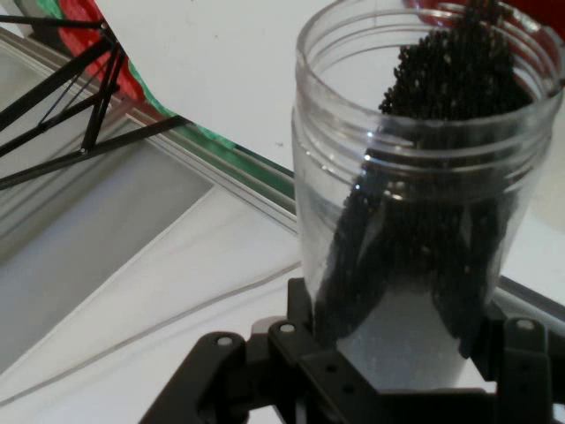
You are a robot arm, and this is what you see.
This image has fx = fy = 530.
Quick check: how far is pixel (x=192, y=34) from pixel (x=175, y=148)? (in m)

0.455m

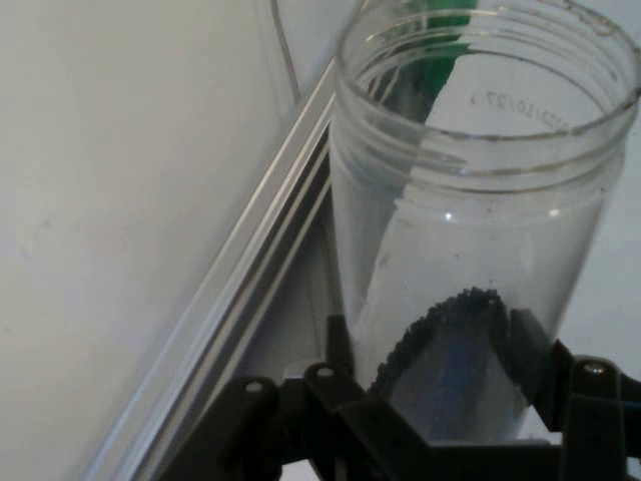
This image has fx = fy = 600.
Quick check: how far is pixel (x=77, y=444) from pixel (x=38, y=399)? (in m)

0.058m

